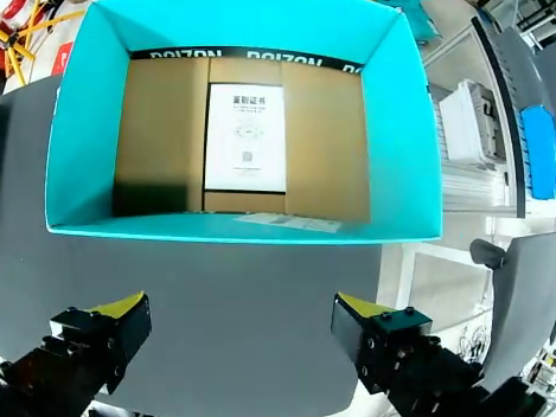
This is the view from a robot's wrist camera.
**How wide does the hand have to open to take the paper card?
(a) 53 mm (b) 113 mm (c) 25 mm (d) 238 mm**
b

**Is it the paper card or the teal box that's farther from the camera?
(a) the paper card (b) the teal box**
a

